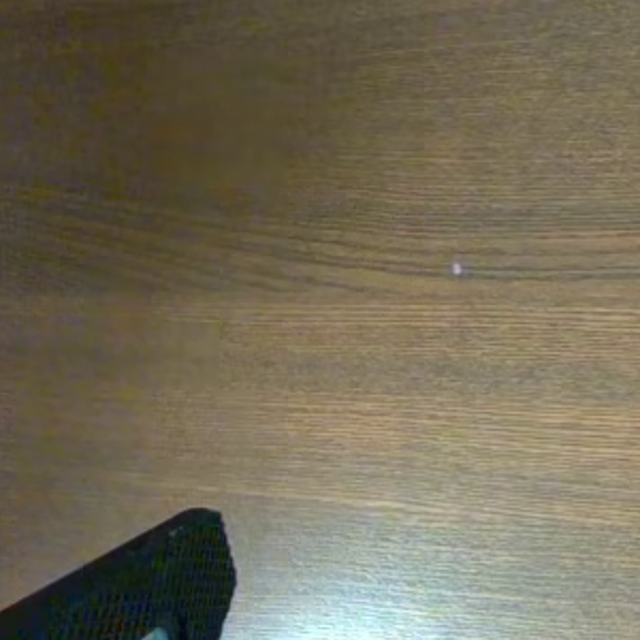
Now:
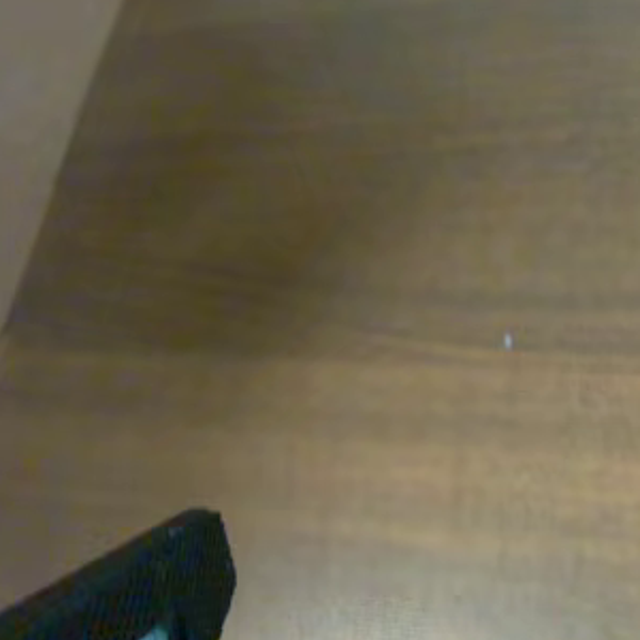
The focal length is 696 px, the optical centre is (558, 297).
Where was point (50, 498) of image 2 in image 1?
out of view
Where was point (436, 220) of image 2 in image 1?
[360, 115]
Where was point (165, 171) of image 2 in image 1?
[23, 60]
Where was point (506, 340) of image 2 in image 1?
[454, 267]
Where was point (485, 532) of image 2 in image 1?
[441, 494]
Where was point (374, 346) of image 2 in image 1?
[297, 276]
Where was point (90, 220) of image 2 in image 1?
out of view
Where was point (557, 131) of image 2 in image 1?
out of view
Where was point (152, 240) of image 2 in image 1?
[19, 149]
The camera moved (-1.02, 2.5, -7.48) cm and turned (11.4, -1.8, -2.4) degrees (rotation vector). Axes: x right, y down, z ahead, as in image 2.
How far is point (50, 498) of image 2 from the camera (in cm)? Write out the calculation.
Same point in image 1: out of view, so can't triangulate
Depth: about 45.3 cm
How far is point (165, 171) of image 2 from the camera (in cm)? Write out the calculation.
Same point in image 1: (23, 60)
Lens distortion: too large to triangulate
Depth: about 53.2 cm
